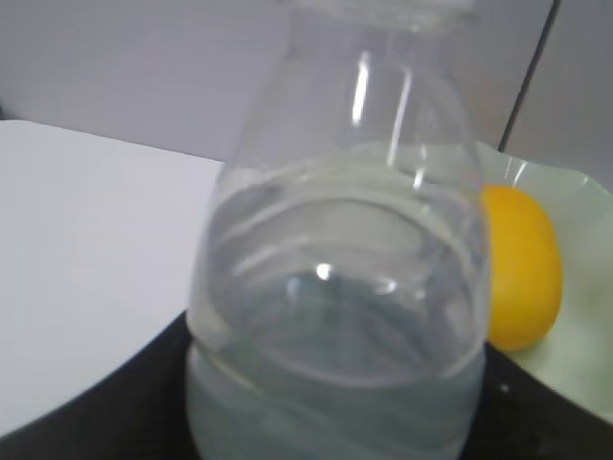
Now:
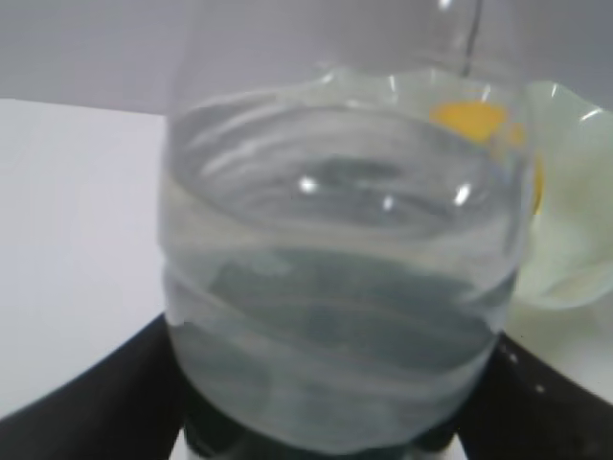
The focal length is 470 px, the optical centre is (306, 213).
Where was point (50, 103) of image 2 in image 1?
[97, 140]
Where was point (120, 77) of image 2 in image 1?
[165, 122]
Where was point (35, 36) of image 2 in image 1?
[89, 79]
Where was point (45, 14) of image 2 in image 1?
[100, 60]
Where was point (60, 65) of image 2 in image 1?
[110, 106]
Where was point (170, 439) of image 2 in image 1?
on the gripper
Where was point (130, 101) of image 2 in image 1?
[173, 144]
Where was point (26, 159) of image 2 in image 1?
[75, 207]
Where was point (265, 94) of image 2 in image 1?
[301, 152]
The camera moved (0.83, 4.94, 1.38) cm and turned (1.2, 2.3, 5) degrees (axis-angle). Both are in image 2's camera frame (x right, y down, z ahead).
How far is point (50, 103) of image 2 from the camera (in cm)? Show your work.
Same point in image 1: (97, 140)
Lens distortion: small
Without the rotation = (97, 140) rotated by (-1.2, -2.3, -5) degrees = (69, 168)
Disparity in y = 168 − 103 = 65 px
Pixels from centre = 168 − 213 = -45 px
Depth = (focal length × move down − pixels from centre × move ahead) / disparity = (470 × 4.94 − (-45) × 1.38) / 65 = (2321.8 − (-62.1)) / 65 = 2383.9 / 65 = 36.7 cm
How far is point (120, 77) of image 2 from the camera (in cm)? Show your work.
Same point in image 1: (165, 122)
Lens distortion: small
Without the rotation = (165, 122) rotated by (-1.2, -2.3, -5) degrees = (138, 145)
Disparity in y = 145 − 77 = 68 px
Pixels from centre = 145 − 213 = -68 px
Depth = (focal length × move down − pixels from centre × move ahead) / disparity = (470 × 4.94 − (-68) × 1.38) / 68 = (2321.8 − (-93.84)) / 68 = 2415.64 / 68 = 35.5 cm
